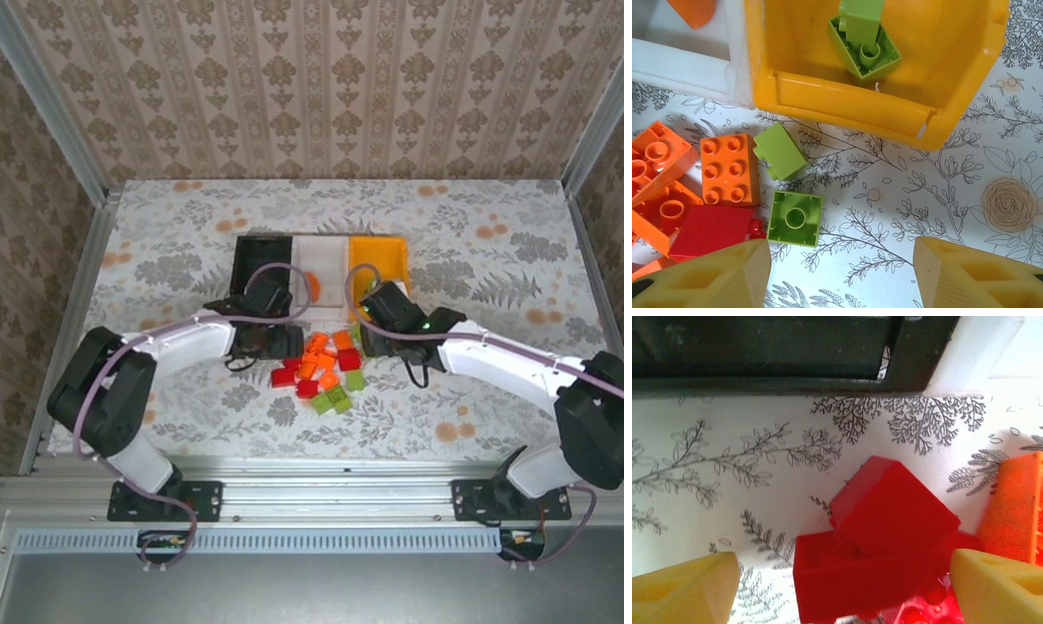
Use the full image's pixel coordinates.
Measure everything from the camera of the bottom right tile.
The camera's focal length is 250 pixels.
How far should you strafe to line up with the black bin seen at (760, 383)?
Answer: 0.024m to the left
